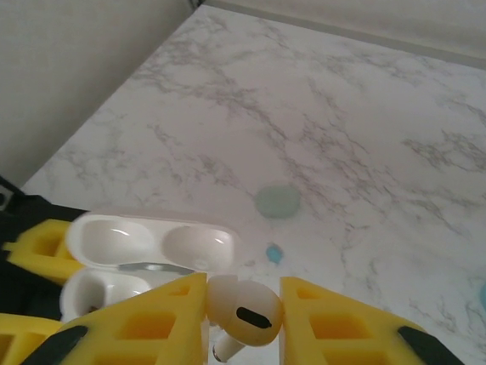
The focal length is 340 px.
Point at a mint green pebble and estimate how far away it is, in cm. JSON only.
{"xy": [277, 202], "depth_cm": 47.6}
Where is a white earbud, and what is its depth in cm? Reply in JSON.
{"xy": [246, 310], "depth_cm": 8.5}
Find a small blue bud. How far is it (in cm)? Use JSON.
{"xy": [274, 253], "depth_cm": 43.9}
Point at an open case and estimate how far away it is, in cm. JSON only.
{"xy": [144, 250], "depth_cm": 11.7}
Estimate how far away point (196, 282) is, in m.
0.083
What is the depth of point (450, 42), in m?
0.540
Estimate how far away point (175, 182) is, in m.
0.542
